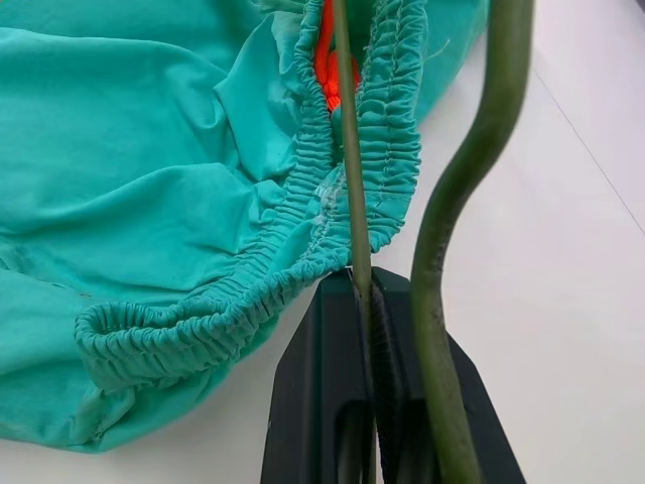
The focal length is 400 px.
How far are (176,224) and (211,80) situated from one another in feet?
0.216

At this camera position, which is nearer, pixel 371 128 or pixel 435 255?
pixel 435 255

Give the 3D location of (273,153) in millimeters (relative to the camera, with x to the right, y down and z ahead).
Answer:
(-17, -35, 154)

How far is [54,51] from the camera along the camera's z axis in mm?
154

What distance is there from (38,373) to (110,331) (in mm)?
40

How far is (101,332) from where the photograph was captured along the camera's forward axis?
93 mm

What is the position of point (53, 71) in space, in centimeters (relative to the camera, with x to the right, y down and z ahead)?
(-10.4, -6.8, 15.4)

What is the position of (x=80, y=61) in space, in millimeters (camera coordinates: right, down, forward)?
(-96, -73, 157)

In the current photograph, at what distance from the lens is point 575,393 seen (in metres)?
0.197

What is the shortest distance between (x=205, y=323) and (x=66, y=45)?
0.463 feet

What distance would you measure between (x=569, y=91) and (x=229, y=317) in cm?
32.0

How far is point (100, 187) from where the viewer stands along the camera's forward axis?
147 mm

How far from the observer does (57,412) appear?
0.375 feet

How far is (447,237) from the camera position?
2.31 inches

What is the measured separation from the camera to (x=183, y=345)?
8.8 centimetres

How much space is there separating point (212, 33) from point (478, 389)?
0.179 metres

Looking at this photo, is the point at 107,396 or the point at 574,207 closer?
the point at 107,396

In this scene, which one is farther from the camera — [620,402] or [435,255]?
[620,402]

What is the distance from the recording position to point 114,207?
143mm

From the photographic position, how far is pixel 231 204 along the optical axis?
0.147m

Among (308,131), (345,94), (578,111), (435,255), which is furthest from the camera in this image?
(578,111)

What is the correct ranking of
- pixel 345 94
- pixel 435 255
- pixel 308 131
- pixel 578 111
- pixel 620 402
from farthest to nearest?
pixel 578 111, pixel 620 402, pixel 308 131, pixel 345 94, pixel 435 255

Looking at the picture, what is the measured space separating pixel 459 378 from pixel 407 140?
63mm
